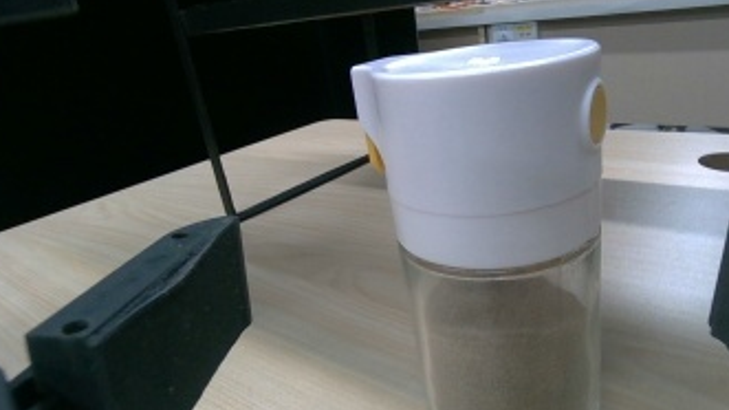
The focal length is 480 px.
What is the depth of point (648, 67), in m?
1.539
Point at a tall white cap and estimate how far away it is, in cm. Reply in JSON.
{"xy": [483, 115], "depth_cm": 10.7}
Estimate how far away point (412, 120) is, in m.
0.114
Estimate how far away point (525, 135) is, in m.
0.110
